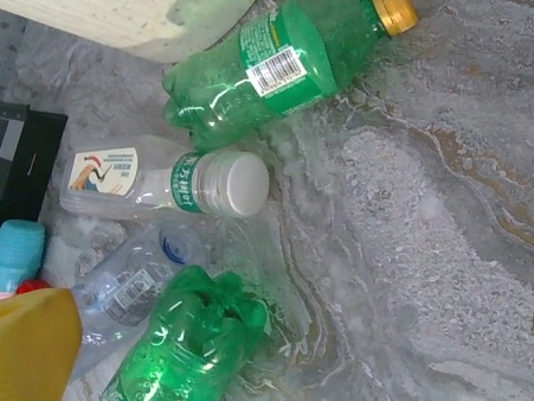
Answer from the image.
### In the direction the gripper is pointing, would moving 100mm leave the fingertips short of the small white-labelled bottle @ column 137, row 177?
yes

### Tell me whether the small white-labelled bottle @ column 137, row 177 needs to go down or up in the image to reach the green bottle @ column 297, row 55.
up

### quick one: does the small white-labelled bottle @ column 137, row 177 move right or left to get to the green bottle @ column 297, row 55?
right

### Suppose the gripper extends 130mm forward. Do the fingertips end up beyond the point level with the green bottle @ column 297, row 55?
no

